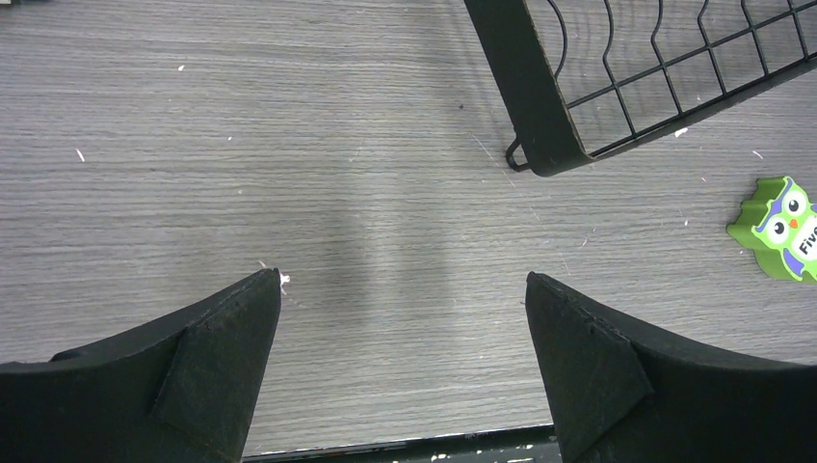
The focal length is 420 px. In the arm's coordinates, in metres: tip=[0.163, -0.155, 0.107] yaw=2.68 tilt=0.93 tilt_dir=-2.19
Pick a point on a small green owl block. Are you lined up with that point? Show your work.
Small green owl block: at (773, 229)
Spot straight below the gripper: (368, 271)
Offset right in the image ≈ 0.265 m
Offset up in the image ≈ 0.027 m
Image right, in the arm's axes = (cos(yaw), sin(yaw)) = (cos(2.68), sin(2.68)) = (-0.895, 0.445)
Image up, in the arm's axes = (-sin(yaw), cos(yaw)) = (-0.445, -0.895)
Move = offset right · image right + offset up · image up = 0.265 · (-0.895, 0.445) + 0.027 · (-0.445, -0.895) = (-0.249, 0.094) m
New position = tip + move = (0.163, -0.155) + (-0.249, 0.094) = (-0.086, -0.061) m
Length of the move = √((-0.249)² + 0.094²) = 0.266 m
Lined up (within 0.02 m)? 0.266 ≥ 0.02, so no
